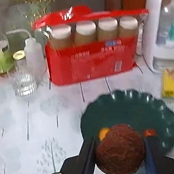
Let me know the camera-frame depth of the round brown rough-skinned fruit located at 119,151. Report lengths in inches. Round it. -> 4
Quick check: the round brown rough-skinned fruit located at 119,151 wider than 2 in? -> No.
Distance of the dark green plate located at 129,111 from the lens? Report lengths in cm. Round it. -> 53
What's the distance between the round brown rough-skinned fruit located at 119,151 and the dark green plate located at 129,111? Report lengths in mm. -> 429
